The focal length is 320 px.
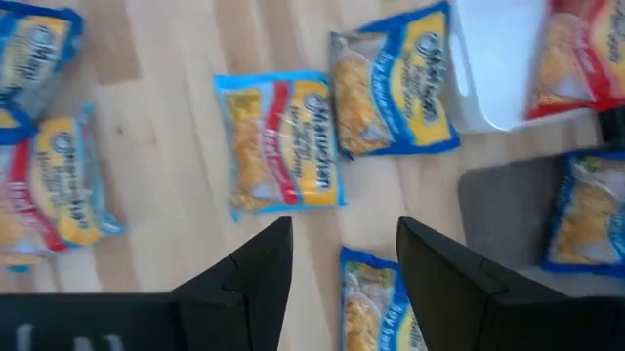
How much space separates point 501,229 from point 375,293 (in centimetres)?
16.9

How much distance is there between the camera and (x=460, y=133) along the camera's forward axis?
0.35 metres

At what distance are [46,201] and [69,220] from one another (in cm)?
2.7

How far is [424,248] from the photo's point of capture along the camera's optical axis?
3.22 inches

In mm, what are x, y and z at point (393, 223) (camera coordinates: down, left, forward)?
(51, -84, 347)

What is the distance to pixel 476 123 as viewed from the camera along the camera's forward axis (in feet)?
0.95

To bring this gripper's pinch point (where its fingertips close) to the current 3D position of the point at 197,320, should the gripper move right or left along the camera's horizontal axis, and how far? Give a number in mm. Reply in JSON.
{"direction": "left", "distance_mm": 26}

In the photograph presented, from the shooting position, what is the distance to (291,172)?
0.998 feet

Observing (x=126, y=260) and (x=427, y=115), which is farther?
(x=126, y=260)

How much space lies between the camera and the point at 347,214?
344mm

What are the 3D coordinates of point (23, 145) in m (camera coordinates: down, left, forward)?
(-0.029, 0.265, 0.282)

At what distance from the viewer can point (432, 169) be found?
351 mm

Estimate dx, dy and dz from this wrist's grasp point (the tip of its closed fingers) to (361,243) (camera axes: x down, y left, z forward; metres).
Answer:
(0.053, -0.039, 0.236)

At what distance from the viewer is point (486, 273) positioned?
0.214 feet

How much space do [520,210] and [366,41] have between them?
10.06 inches

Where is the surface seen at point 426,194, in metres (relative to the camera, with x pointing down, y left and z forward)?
(0.019, -0.122, 0.350)

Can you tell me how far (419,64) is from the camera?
0.29 meters

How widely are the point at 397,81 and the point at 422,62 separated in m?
0.03

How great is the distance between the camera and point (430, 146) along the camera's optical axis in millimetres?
300

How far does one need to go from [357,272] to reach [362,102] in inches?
6.59

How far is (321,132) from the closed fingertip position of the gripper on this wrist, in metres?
0.21

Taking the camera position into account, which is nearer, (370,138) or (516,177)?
(370,138)

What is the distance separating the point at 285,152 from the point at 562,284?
34.9 centimetres

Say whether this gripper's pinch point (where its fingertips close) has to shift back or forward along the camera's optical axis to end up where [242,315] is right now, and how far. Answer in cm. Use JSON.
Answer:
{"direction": "back", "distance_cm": 5.3}
